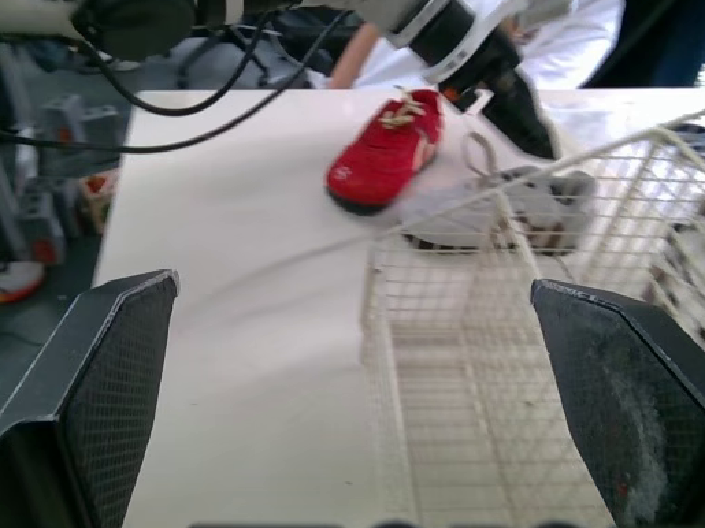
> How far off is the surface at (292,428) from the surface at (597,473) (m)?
About 0.26 metres
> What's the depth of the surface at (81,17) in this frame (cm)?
About 27 centimetres
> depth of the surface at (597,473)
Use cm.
About 8 centimetres
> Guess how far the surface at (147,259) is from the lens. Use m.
About 0.42 metres
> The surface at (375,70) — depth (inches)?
About 40 inches
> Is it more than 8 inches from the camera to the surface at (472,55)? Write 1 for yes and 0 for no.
1
